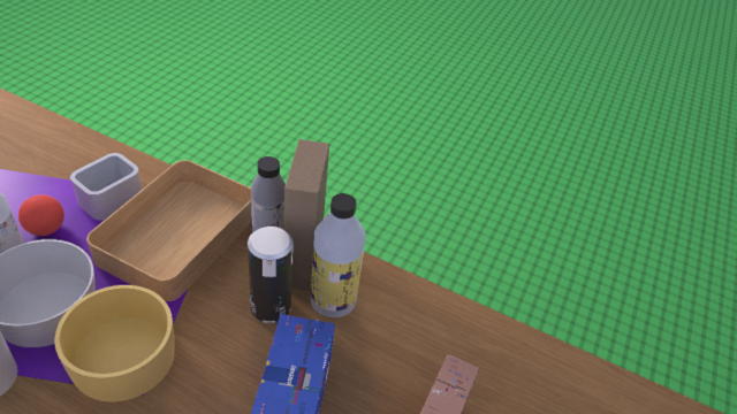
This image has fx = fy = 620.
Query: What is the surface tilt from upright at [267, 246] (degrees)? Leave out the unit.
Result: 90
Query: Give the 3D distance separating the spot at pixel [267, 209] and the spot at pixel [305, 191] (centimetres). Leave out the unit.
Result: 14
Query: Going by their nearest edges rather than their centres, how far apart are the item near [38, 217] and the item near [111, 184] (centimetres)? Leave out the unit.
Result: 3
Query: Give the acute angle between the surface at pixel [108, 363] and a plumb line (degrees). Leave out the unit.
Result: 90
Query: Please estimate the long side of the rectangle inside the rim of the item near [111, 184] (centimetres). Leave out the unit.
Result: 7
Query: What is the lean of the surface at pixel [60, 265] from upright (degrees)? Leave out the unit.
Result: 9
